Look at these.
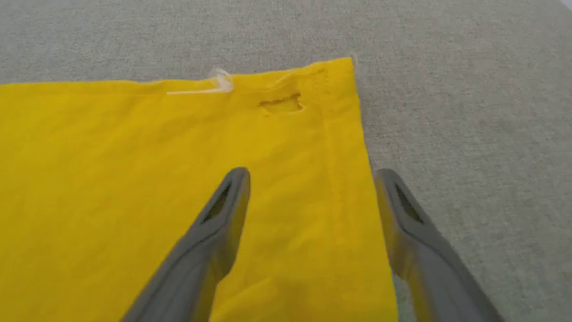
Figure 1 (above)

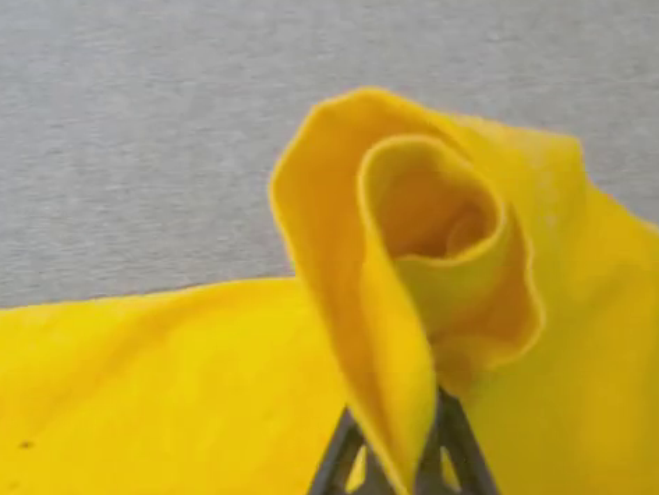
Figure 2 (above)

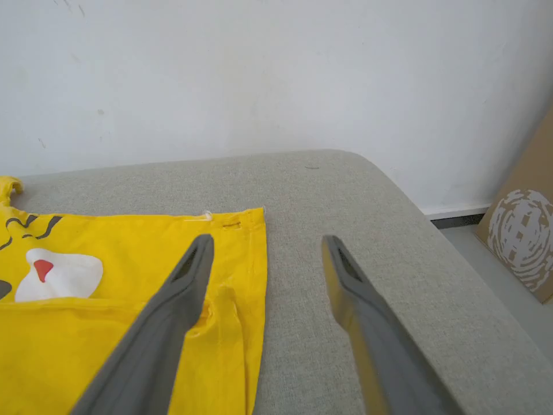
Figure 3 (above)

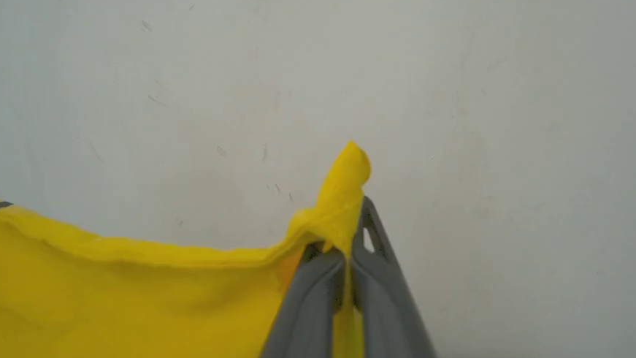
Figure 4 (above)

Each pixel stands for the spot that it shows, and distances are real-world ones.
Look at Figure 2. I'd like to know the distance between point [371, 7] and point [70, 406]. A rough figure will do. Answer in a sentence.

distance from point [371, 7] to point [70, 406] is roughly 16 centimetres

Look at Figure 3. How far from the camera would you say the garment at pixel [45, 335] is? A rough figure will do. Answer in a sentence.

In camera coordinates, the garment at pixel [45, 335] has a depth of 20 centimetres.

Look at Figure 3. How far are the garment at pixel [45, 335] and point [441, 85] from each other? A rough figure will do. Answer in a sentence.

The direct distance between the garment at pixel [45, 335] and point [441, 85] works out to 71 centimetres.

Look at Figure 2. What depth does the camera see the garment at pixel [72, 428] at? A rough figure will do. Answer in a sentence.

Seen from the camera, the garment at pixel [72, 428] lies at a depth of 18 centimetres.

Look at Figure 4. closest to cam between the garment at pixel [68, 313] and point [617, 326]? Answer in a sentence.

When the garment at pixel [68, 313] and point [617, 326] are compared by distance to the camera, the closer is the garment at pixel [68, 313].

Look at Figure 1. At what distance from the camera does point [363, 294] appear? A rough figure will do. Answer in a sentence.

From the look of it, point [363, 294] is 10 centimetres from the camera.

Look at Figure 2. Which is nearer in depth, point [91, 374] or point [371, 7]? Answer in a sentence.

Of the two, point [91, 374] and point [371, 7], the one nearest the camera is point [91, 374].

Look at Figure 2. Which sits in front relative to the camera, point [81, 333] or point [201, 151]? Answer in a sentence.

Out of point [81, 333] and point [201, 151], closest to the camera is point [81, 333].

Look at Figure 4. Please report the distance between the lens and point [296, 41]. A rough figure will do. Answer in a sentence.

From the lens, point [296, 41] is about 43 centimetres away.

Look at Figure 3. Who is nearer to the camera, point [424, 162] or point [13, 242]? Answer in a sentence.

Weighing point [424, 162] against point [13, 242] for camera distance, the nearer is point [13, 242].

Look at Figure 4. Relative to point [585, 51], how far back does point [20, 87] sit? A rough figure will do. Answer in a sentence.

The range offset of point [20, 87] beyond point [585, 51] is 19 centimetres.

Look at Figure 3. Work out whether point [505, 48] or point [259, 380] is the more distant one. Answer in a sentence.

From the camera's viewpoint, the farther of point [505, 48] and point [259, 380] is point [505, 48].

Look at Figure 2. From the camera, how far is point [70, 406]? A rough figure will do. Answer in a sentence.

From where the picture was taken, point [70, 406] is about 19 centimetres away.

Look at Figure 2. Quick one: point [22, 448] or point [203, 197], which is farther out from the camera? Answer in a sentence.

Comparing point [203, 197] with point [22, 448], the object at greater depth is point [203, 197].

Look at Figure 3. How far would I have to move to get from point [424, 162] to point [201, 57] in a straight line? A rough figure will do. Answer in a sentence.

Measured point to point, point [424, 162] and point [201, 57] are 54 centimetres apart.

